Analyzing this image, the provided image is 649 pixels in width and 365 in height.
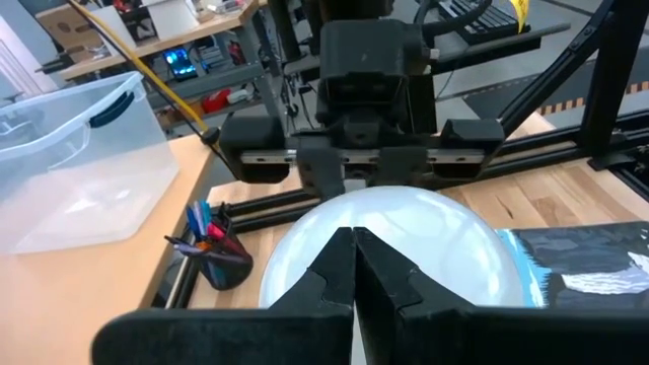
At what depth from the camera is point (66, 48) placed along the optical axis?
2.080m

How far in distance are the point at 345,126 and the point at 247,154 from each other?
73mm

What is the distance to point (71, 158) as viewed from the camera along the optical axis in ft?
1.883

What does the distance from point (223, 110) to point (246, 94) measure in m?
0.211

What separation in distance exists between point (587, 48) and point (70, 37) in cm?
263.5

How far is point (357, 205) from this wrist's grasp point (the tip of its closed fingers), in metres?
0.047

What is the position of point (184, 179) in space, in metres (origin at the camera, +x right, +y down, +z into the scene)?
(-0.369, -0.015, 0.846)

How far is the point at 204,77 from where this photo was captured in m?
2.295

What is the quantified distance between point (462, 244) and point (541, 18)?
1100mm

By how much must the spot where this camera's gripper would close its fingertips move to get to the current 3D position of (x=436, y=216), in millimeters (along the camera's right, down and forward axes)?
(39, -5, 38)

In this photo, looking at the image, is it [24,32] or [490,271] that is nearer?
[490,271]

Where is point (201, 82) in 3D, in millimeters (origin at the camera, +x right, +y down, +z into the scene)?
(-873, -716, 2268)

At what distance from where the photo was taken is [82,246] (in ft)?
2.392

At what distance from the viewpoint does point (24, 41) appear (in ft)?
11.408

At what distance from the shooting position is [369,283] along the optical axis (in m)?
0.079

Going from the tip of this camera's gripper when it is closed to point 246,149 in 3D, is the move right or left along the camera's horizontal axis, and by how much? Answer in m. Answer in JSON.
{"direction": "left", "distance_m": 0.068}

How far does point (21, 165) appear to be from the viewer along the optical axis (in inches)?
21.96

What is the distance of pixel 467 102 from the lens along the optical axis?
2368mm

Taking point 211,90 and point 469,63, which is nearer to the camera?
point 469,63

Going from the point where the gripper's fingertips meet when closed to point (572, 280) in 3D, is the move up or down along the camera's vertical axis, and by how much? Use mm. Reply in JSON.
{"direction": "down", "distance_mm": 100}

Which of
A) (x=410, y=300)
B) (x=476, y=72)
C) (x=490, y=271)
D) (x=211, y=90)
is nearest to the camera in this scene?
(x=410, y=300)

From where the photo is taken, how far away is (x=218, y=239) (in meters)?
0.499

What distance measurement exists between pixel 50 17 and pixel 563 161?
275.7 cm

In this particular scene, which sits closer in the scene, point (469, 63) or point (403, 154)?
point (403, 154)

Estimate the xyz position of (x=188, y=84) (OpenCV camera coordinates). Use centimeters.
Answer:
(-96.9, -70.5, 227.9)

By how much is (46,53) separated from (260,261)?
4426mm

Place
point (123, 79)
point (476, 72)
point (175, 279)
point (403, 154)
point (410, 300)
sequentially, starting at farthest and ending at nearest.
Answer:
point (476, 72)
point (123, 79)
point (175, 279)
point (403, 154)
point (410, 300)
